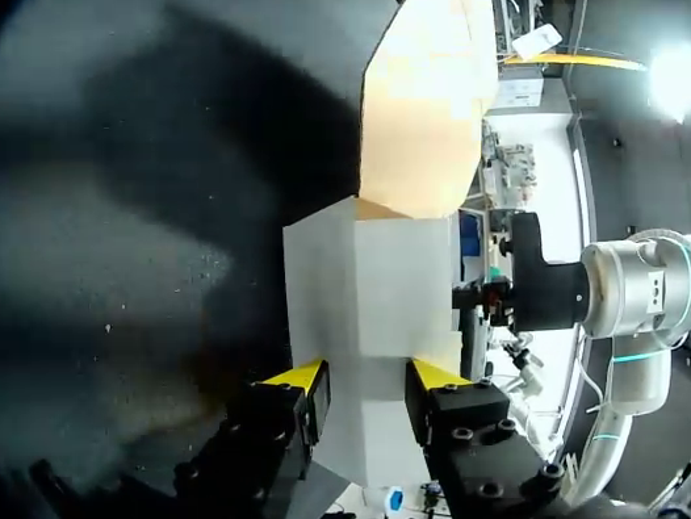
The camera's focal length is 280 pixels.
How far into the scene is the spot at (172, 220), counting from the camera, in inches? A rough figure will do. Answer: 3
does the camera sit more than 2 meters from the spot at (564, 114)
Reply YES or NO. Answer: YES
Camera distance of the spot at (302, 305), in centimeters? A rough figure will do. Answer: 13
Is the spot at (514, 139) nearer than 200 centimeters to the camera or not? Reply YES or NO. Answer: NO
